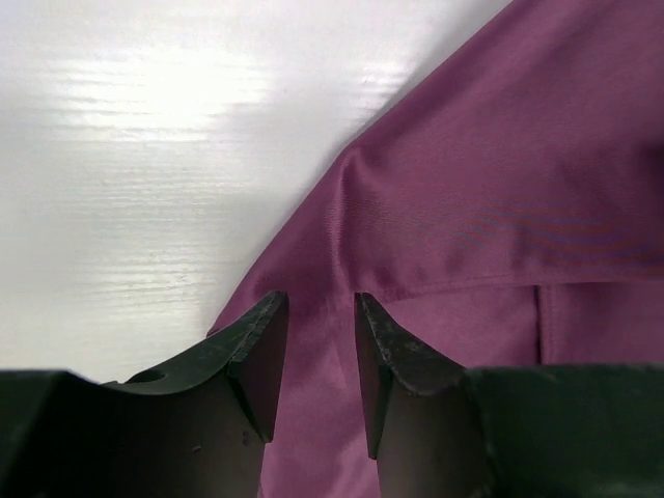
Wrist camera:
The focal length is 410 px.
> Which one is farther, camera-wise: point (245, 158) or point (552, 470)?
point (245, 158)
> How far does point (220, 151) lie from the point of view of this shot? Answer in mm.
161
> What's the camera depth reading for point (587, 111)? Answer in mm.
170
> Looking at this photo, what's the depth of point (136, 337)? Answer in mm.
180
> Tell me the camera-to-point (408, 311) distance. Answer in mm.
194
